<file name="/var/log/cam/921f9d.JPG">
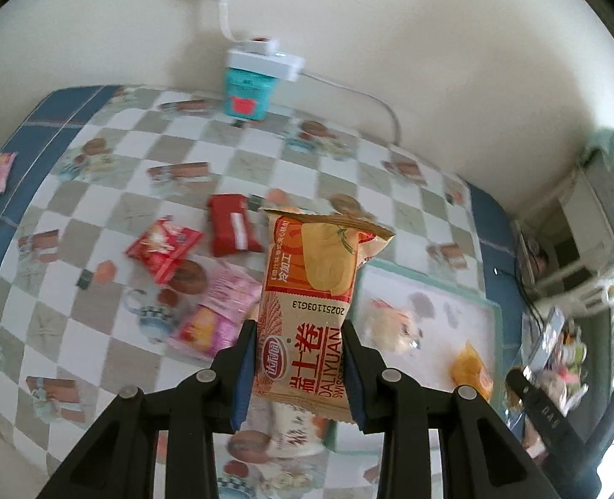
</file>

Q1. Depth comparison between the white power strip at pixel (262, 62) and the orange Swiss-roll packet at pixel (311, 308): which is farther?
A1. the white power strip

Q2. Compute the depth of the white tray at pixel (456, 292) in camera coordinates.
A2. ~353 mm

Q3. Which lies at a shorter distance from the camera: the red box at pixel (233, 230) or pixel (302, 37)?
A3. the red box at pixel (233, 230)

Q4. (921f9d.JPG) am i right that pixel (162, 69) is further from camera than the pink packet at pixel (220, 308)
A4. yes

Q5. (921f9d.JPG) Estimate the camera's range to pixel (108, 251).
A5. ~252 mm

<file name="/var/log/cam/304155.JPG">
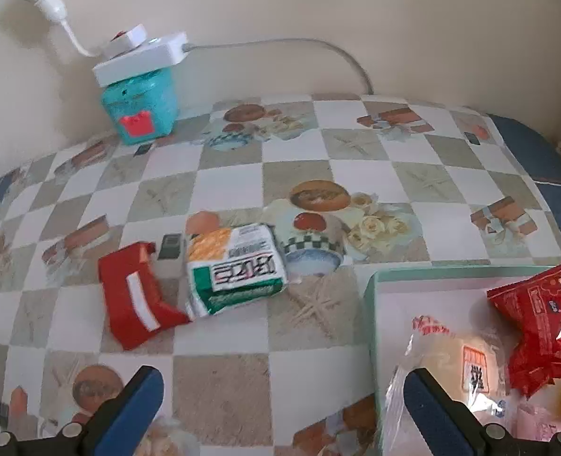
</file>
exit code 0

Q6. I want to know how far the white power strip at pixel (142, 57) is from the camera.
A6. ~260 mm

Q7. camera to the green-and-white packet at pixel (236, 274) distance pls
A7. ~184 mm

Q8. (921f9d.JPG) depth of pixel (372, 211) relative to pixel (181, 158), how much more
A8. ~56 mm

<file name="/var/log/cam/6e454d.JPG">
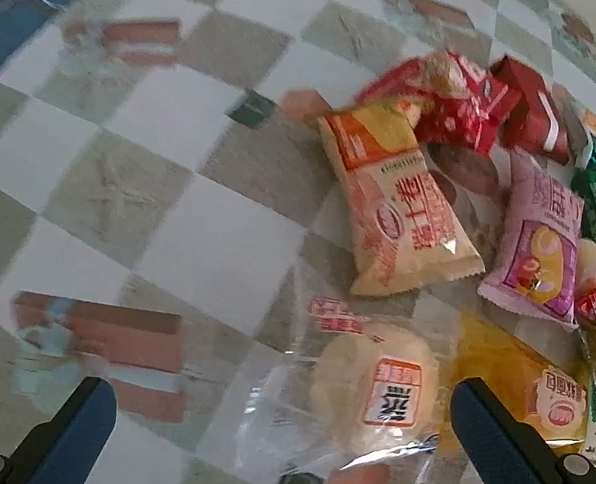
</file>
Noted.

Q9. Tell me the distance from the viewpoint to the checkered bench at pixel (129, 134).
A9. ~205 mm

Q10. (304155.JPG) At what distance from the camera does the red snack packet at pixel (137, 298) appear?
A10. ~176 mm

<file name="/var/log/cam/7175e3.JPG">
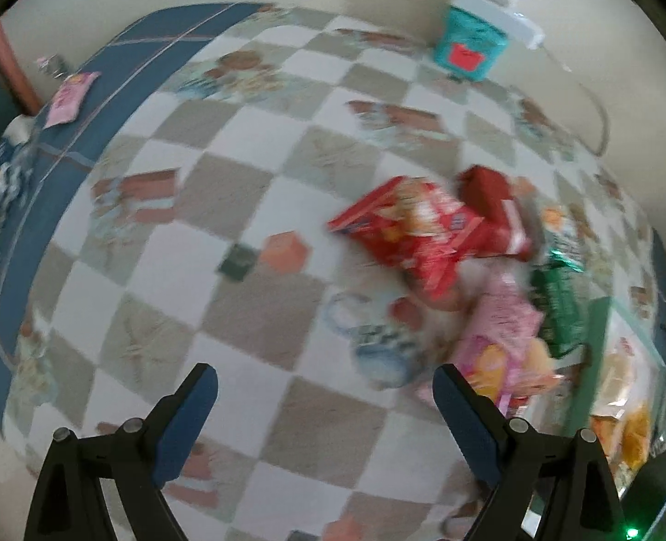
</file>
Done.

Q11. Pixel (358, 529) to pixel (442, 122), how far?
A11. ~357 mm

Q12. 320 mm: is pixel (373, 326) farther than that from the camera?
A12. no

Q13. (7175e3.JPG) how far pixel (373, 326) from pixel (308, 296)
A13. ~46 mm

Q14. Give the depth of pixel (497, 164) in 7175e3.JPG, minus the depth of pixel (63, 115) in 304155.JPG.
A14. -110 mm

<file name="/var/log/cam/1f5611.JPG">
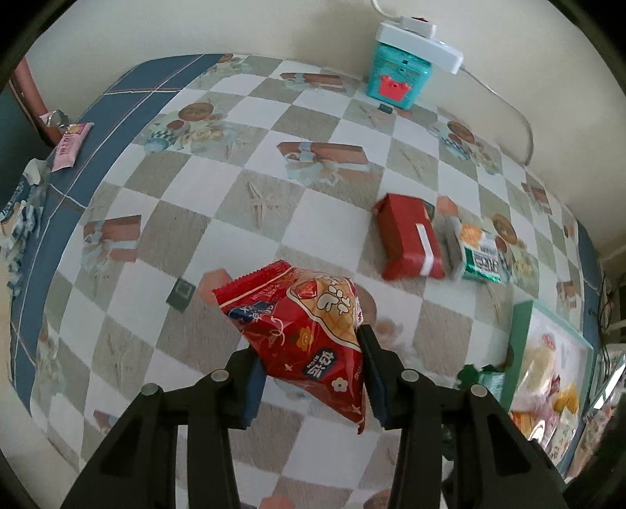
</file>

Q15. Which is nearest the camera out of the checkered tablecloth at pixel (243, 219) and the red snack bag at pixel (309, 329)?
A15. the red snack bag

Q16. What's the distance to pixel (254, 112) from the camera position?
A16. ~246 mm

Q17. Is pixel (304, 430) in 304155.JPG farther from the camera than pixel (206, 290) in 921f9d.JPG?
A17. no

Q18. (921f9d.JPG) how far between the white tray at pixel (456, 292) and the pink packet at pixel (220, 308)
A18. ~338 mm

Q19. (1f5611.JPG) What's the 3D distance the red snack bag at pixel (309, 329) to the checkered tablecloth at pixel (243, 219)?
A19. ~144 mm

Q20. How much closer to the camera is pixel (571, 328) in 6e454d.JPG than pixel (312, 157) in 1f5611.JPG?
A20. 51 mm

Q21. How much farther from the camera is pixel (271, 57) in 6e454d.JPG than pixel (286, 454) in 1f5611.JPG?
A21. 89 mm

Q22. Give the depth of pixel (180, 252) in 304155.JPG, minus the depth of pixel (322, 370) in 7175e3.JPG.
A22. 62 mm

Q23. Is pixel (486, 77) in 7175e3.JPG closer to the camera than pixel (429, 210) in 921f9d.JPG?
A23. yes

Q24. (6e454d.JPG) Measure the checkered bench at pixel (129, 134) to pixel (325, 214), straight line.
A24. ~119 mm

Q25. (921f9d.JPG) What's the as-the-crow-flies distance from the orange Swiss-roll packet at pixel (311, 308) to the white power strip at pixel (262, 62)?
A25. ~389 mm

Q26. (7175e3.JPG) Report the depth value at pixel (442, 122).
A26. ~241 mm

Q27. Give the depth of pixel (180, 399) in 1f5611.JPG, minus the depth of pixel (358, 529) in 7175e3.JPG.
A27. -69 mm

